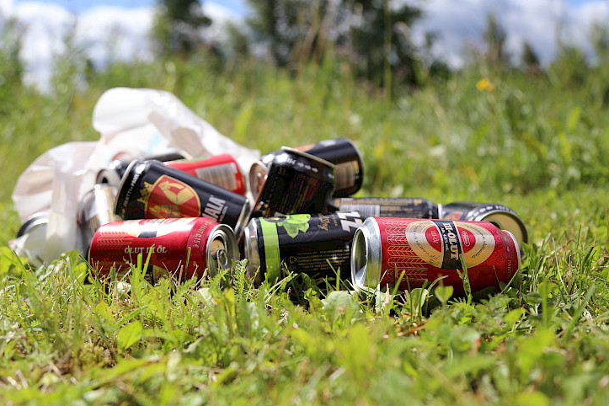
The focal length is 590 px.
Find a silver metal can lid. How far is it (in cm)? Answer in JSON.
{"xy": [366, 255], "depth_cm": 52.9}
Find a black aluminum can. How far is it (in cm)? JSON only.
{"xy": [176, 196], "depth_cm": 64.1}
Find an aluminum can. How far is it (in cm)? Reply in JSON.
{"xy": [432, 253], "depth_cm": 52.9}
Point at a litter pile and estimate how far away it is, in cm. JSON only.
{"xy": [243, 210], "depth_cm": 64.6}
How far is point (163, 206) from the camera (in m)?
0.641
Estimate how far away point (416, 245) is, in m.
0.529
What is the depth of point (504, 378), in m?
0.404
